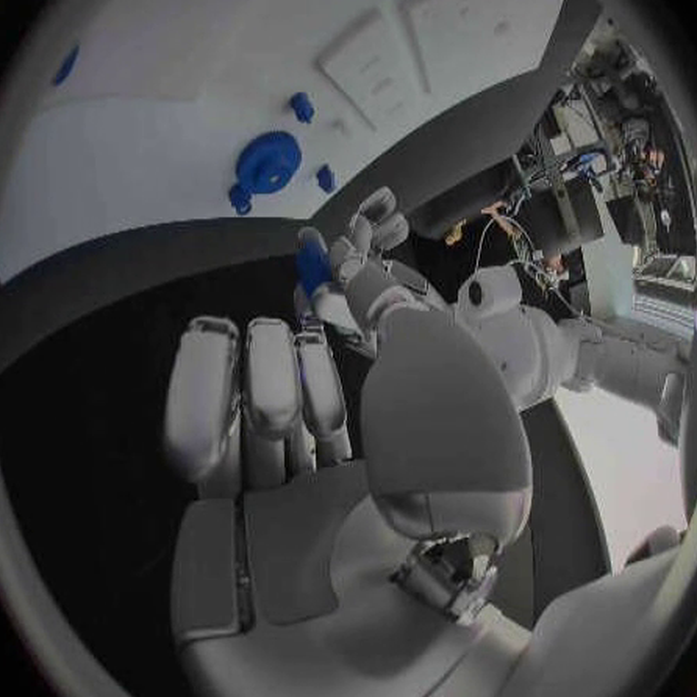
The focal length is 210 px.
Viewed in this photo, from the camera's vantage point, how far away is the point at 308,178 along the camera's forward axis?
0.22 metres

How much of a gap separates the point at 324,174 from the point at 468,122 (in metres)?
0.24

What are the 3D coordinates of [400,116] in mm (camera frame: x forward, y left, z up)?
(170, -56, 202)

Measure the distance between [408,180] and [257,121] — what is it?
356 millimetres

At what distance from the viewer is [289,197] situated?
0.24 meters

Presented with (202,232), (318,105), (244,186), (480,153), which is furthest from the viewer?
(480,153)

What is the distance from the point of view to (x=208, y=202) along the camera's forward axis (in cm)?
15.5

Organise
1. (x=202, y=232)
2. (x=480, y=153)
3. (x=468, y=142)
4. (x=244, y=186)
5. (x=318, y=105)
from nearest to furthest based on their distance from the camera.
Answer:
(x=318, y=105) → (x=244, y=186) → (x=202, y=232) → (x=468, y=142) → (x=480, y=153)

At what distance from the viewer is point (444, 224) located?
1.29 meters

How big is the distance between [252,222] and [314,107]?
6.45 inches

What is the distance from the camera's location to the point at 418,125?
0.20 meters

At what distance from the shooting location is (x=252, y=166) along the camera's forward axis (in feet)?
0.46

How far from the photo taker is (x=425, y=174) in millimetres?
370

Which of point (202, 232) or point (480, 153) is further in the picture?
point (480, 153)

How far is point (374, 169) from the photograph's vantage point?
279mm

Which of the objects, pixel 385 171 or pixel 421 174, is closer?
pixel 385 171

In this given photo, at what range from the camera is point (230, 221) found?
217mm

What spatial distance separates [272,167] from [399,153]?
0.21 m

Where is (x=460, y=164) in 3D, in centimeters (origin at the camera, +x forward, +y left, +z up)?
(37.8, -26.1, 34.3)

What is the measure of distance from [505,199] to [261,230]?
144.7 cm

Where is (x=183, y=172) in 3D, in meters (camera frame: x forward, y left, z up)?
(0.108, 0.125, 0.105)

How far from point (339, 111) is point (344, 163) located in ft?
0.28

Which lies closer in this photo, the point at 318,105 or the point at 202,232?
the point at 318,105
